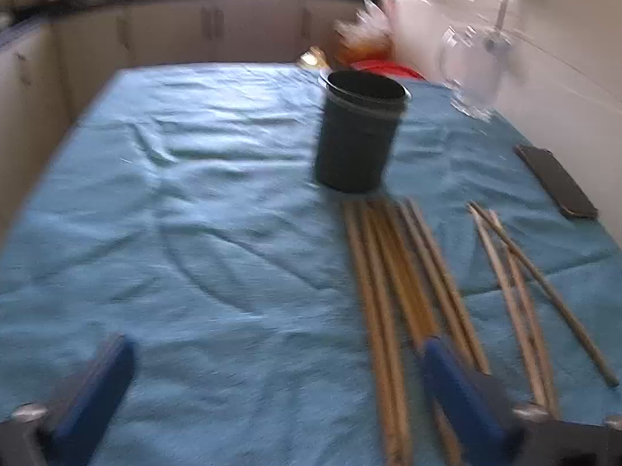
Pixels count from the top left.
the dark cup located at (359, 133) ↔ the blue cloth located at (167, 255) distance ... 189 millimeters
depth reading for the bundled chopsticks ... 239 millimeters
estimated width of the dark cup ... 68 millimeters
